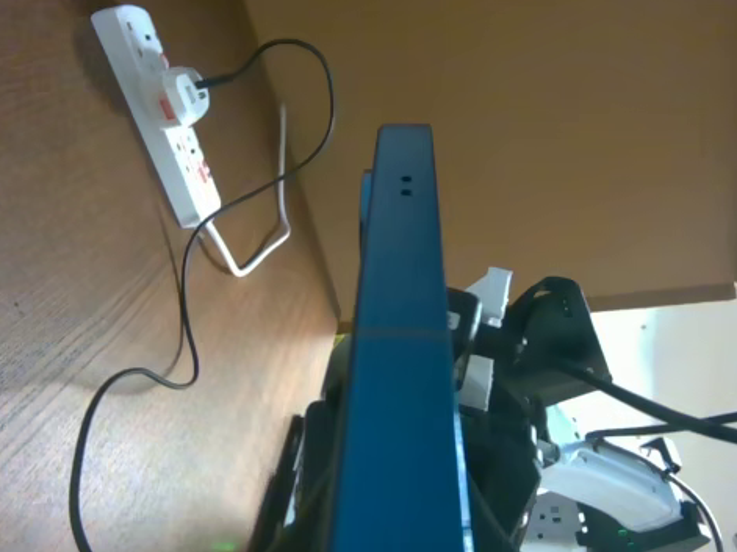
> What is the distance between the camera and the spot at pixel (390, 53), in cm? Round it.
80 centimetres
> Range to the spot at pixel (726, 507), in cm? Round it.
351 centimetres
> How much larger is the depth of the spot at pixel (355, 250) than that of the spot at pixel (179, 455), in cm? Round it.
52 centimetres
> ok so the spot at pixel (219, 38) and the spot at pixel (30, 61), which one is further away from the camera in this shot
the spot at pixel (219, 38)
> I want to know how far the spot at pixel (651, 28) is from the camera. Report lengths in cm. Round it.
72 centimetres
